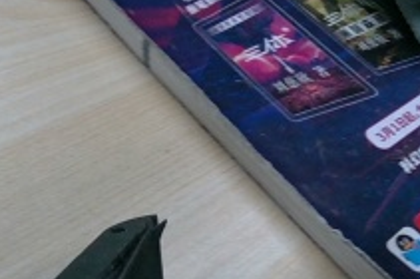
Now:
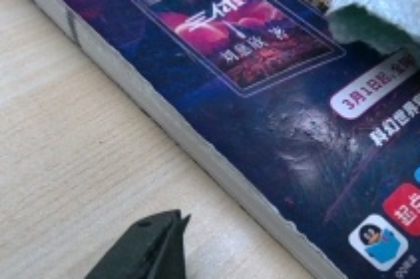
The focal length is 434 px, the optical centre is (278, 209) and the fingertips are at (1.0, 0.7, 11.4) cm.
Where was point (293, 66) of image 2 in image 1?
[334, 101]
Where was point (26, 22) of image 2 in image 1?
[99, 39]
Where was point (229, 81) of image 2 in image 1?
[281, 107]
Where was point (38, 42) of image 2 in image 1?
[110, 57]
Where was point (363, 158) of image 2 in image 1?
[395, 181]
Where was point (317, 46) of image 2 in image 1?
[353, 86]
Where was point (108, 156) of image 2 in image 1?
[173, 163]
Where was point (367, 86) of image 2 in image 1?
[395, 123]
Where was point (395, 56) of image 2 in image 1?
[416, 100]
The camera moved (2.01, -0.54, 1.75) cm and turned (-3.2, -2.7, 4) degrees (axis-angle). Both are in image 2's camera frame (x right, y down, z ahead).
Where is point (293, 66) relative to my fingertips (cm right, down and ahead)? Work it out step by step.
In image 1: (334, 101)
Lens distortion: small
Without the rotation = (334, 101) rotated by (3.2, 2.7, -4) degrees = (347, 70)
Disparity in x = 347 - 293 = 54 px
Pixels from centre = 347 - 278 = 69 px
Depth = (focal length × move right - pixels from centre × move ahead) / disparity = (434 × 2.01 - 69 × 1.75) / 54 = (872.34 - 120.75) / 54 = 751.59 / 54 = 13.9 cm
Right of the camera = (x - centre x) × depth / focal length = (293 - 278) × 13.9 / 434 = 0.5 cm
Down from the camera = (y - centre y) × depth / focal length = (66 - 209) × 13.9 / 434 = -4.6 cm
From the fingertips = (right, down, depth) - fingertips = (0.5, -4.6, 13.9) - (1.0, 0.7, 11.4) = (-0.5, -5.3, 2.5) cm
Between the fingers? no
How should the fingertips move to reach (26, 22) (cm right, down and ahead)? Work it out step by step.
In image 1: (99, 39)
Lens distortion: small
Without the rotation = (99, 39) rotated by (3.2, 2.7, -4) degrees = (107, 26)
Disparity in x = 107 - 26 = 81 px
Pixels from centre = 107 - 278 = -171 px
Depth = (focal length × move right - pixels from centre × move ahead) / disparity = (434 × 2.01 - (-171) × 1.75) / 81 = (872.34 - (-299.25)) / 81 = 1171.59 / 81 = 14.5 cm
Right of the camera ≈ -8.6 cm
Down from the camera ≈ -6.3 cm
From the fingertips = (right, down, depth) - fingertips = (-8.6, -6.3, 14.5) - (1.0, 0.7, 11.4) = (-9.6, -7.0, 3.1) cm
Between the fingers? no
